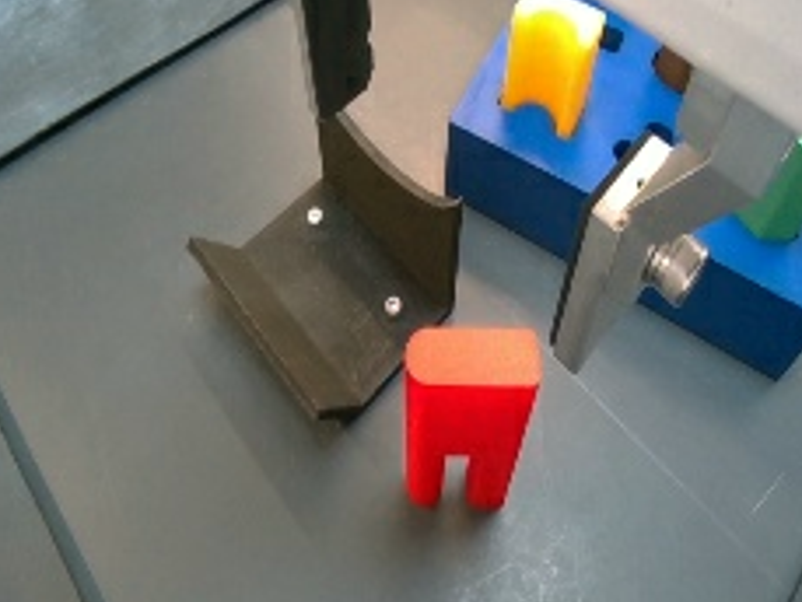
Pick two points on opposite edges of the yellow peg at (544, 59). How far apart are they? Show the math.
Physical size ~ 4.9 cm
Edges: (508, 50), (589, 70)
Apparent size = sqrt((589 - 508)**2 + (70 - 50)**2) = 83 px
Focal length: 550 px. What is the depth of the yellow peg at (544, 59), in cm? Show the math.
Distance = focal length * physical size / apparent size = 550 * 4.9 / 83 = 32.5 cm
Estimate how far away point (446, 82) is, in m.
0.439
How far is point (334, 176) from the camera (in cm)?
36.8
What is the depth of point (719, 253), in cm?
30.1
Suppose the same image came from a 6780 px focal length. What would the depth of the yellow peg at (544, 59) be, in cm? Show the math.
Distance = focal length * physical size / apparent size = 6780 * 4.9 / 83 = 400.3 cm
